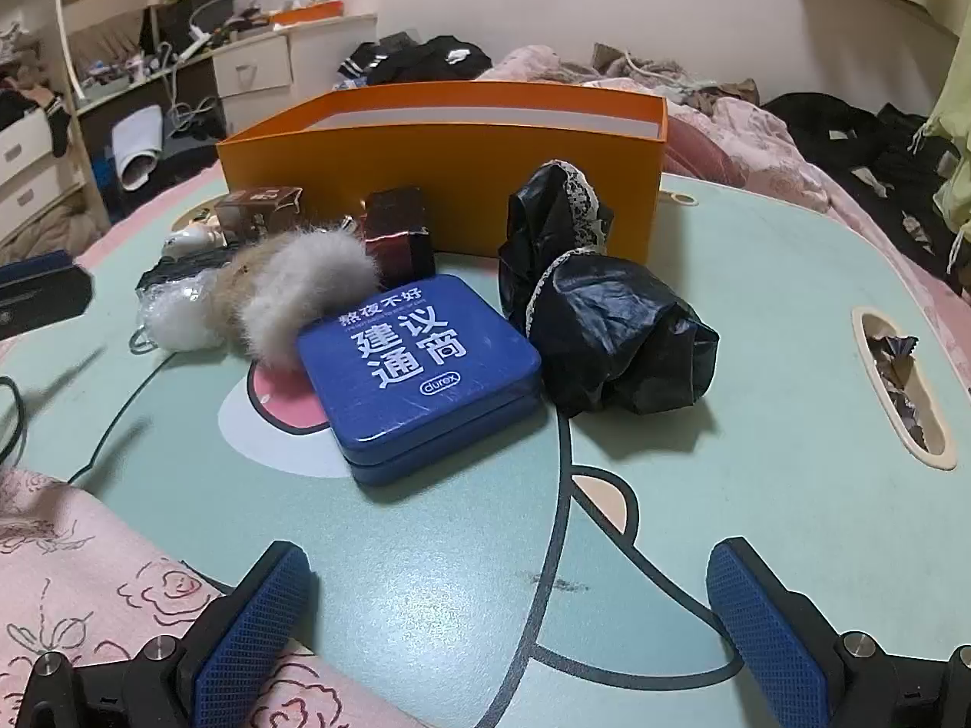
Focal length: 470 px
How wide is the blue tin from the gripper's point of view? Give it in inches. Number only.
2.4
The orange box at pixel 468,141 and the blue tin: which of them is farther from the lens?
orange box
